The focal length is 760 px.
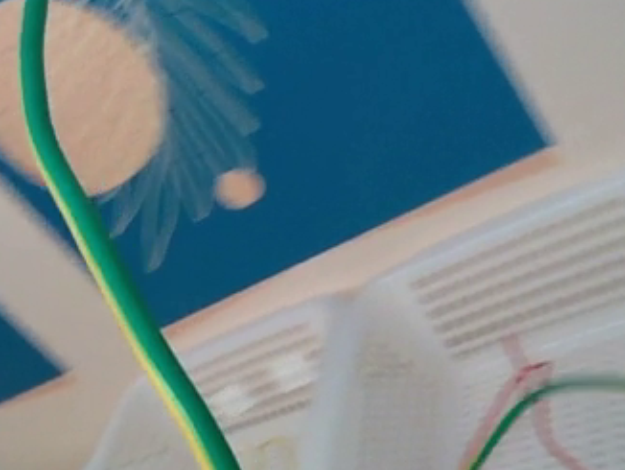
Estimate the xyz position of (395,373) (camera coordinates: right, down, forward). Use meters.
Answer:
(0.062, 0.104, 0.570)

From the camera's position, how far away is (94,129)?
61.1 cm

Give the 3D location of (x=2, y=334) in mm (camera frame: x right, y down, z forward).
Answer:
(-331, 106, 777)

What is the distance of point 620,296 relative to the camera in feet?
1.81

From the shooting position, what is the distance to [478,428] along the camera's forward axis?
55.4 centimetres

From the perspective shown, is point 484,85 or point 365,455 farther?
point 484,85

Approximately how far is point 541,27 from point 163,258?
363mm

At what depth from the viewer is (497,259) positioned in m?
0.57

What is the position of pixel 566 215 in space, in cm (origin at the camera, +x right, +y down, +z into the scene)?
(17.5, -1.3, 53.8)

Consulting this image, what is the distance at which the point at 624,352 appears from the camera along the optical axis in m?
0.53

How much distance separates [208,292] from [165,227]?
7.7cm

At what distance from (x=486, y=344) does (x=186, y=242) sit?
10.51 inches

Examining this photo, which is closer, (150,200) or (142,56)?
(142,56)

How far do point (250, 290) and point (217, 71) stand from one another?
208 mm

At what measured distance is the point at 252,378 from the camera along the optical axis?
689mm

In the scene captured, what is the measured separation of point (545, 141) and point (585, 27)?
8.3cm

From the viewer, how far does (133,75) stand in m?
0.58

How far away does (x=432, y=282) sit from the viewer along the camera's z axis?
59.0cm

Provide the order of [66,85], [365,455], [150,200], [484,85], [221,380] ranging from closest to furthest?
[365,455], [484,85], [66,85], [150,200], [221,380]

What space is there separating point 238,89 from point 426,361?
0.843 ft

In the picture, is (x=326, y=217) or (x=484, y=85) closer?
(x=484, y=85)

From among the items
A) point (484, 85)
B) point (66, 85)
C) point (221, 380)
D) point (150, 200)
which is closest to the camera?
point (484, 85)

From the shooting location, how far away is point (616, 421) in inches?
19.32
